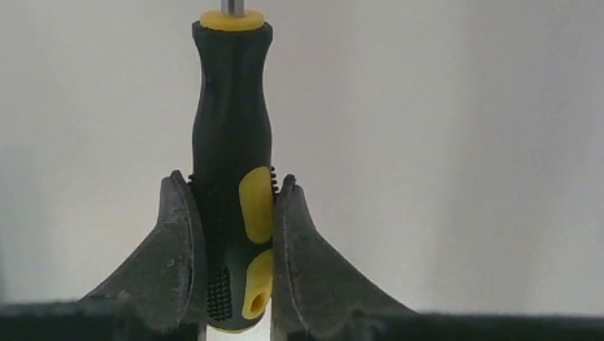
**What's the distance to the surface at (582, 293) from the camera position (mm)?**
Around 352 millimeters.

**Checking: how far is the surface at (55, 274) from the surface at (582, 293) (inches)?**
approx 12.9 inches

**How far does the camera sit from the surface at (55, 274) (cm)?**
Roughly 36.0 centimeters from the viewpoint.

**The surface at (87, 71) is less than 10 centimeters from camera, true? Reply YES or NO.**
NO.

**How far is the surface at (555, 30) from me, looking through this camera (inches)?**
Close to 11.1 inches.

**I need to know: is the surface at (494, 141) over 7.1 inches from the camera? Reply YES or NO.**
YES.

